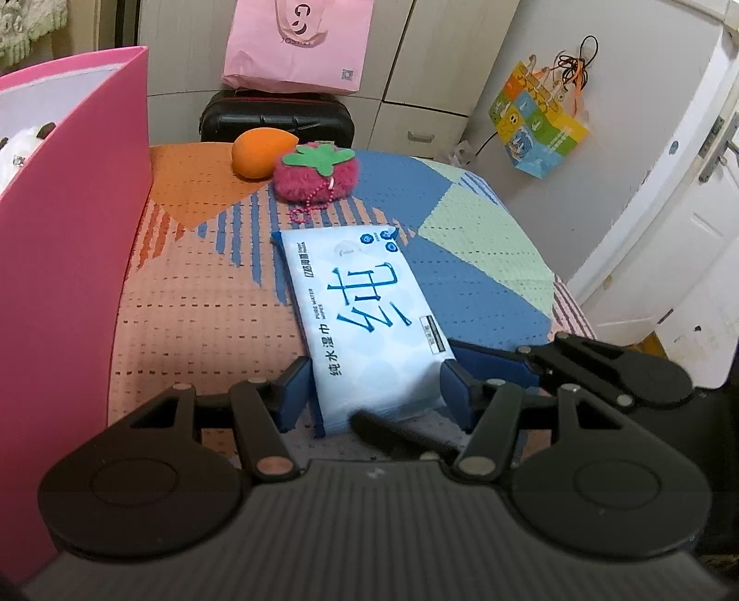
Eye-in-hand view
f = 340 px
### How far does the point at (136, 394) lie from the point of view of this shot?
About 12.8 cm.

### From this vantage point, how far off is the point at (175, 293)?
About 17.1 cm.

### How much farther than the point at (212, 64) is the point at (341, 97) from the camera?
About 21.5 cm.

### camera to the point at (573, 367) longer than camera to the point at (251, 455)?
Yep.

